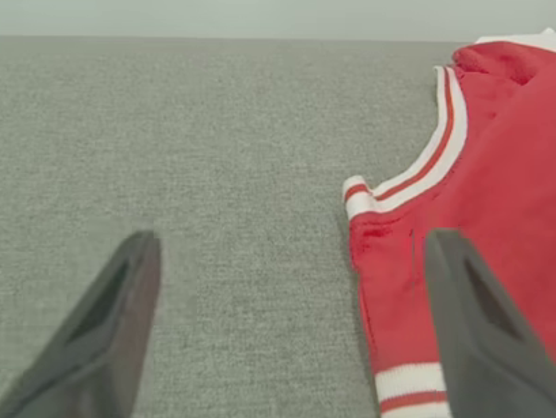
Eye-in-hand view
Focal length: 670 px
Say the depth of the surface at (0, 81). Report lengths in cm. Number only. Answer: 35.9
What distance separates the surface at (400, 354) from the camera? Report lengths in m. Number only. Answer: 0.197
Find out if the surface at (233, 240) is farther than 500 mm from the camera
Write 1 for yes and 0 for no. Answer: 0
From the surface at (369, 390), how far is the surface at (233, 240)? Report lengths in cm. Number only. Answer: 7.9
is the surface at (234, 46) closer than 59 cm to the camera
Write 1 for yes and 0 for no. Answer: 1
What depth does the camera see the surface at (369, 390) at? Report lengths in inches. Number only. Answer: 7.8
